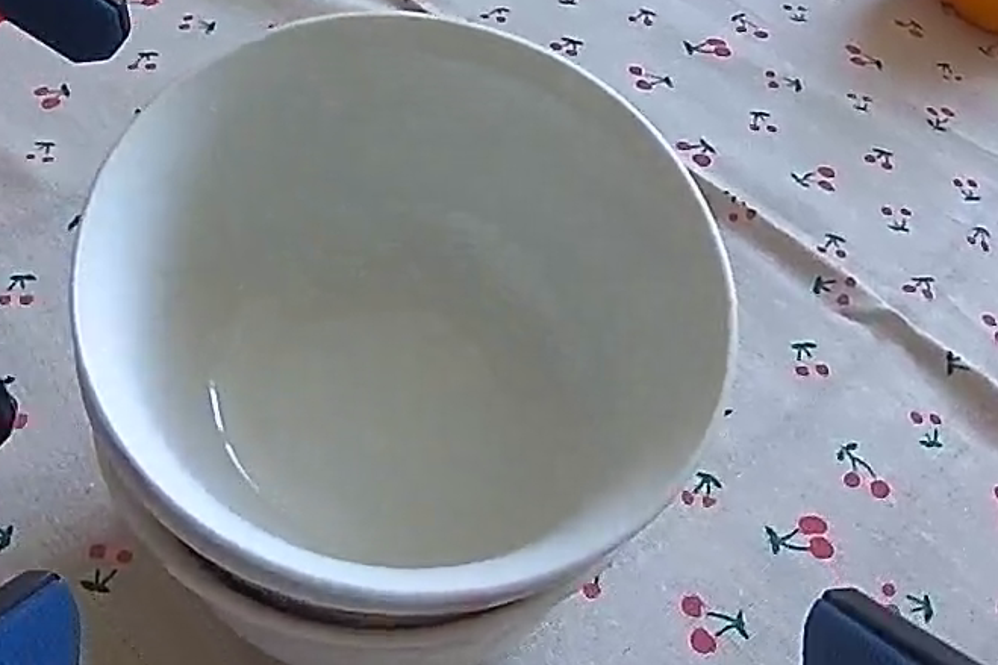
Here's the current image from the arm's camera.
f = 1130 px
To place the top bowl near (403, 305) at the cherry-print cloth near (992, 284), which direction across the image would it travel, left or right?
Right
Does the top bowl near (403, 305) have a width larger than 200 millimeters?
No
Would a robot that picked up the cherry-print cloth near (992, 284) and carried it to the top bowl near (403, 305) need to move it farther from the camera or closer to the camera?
Closer
